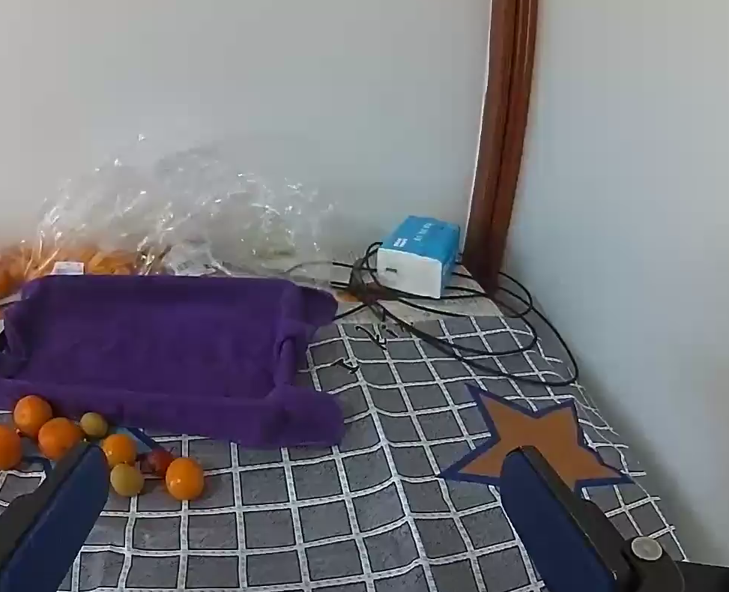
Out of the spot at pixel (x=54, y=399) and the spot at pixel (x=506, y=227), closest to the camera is the spot at pixel (x=54, y=399).
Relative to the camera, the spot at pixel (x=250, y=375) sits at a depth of 435 mm.
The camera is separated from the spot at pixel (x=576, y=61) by 504 mm.
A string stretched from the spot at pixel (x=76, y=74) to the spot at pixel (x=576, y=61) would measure 669 mm.
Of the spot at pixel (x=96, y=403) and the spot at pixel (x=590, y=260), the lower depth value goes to the spot at pixel (x=96, y=403).
